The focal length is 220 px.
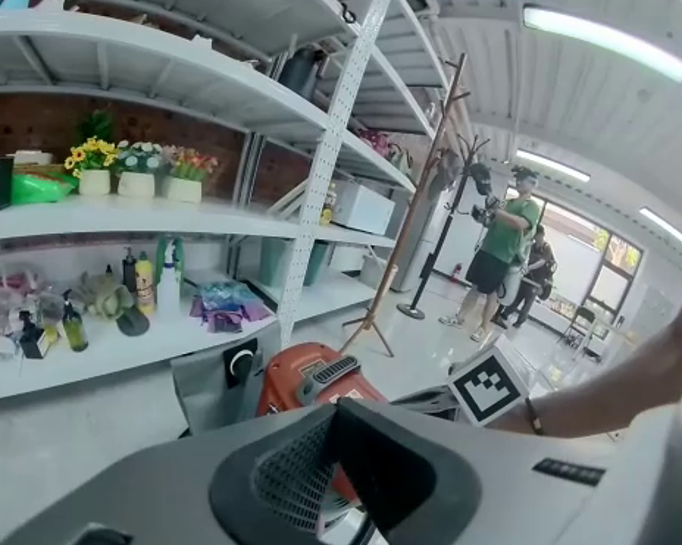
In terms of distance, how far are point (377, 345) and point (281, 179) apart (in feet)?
4.162

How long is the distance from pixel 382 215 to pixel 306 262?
0.745 meters

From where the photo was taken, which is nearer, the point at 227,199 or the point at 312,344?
the point at 312,344

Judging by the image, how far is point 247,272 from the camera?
4.514ft

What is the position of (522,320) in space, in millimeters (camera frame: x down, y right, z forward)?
(740, 3042, 3075)

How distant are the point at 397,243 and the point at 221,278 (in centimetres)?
96.6

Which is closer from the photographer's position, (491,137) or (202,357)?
(202,357)

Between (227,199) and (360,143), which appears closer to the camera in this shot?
(360,143)

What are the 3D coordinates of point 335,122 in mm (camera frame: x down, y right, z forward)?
(-573, -17, 777)

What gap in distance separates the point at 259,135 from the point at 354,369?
1281 mm

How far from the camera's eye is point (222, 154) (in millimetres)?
1078

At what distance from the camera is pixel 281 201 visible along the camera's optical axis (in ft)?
3.089

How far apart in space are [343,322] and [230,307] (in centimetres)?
86.5

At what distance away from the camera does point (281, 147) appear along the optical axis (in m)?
1.330

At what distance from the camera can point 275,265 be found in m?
1.201

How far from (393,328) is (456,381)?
5.007ft

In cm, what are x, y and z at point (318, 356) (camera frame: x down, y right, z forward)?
(16.8, -4.6, 42.3)

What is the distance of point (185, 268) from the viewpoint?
43.54 inches

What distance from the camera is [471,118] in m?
2.908

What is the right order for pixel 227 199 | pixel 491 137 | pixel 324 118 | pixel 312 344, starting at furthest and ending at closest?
pixel 491 137, pixel 227 199, pixel 324 118, pixel 312 344

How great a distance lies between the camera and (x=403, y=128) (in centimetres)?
151.5

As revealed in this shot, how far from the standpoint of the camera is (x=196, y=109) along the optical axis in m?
0.800

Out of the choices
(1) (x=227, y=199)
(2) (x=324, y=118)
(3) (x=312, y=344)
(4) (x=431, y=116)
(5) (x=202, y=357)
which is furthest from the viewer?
(4) (x=431, y=116)
